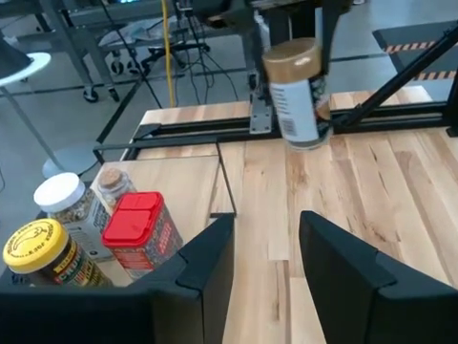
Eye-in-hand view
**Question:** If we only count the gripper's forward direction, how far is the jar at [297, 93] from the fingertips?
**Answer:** 8.9 inches

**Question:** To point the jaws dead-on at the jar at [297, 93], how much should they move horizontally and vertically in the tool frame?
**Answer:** Right by 1.8 inches, up by 1.0 inches

